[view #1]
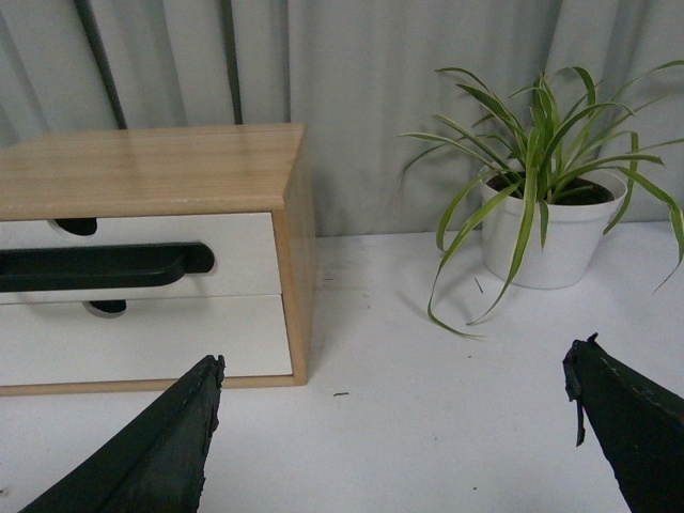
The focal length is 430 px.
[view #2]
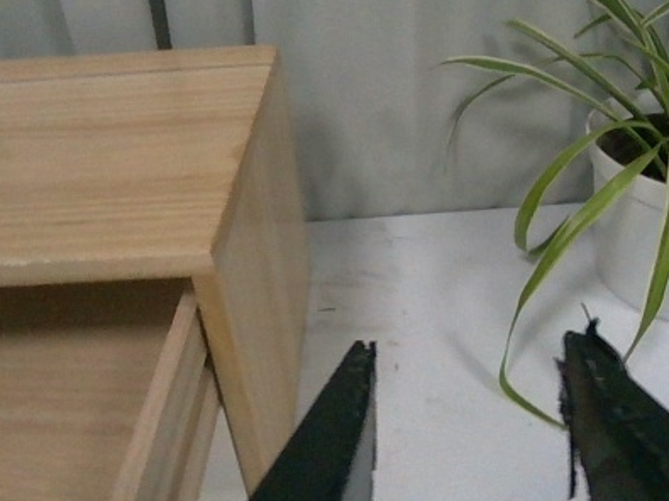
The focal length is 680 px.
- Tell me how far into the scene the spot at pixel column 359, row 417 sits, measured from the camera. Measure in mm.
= 83
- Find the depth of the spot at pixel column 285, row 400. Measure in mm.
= 432
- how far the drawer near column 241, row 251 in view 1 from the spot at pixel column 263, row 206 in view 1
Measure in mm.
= 45
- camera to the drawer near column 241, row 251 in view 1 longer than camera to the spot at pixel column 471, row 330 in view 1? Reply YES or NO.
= NO
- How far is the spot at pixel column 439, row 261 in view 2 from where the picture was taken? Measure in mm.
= 603
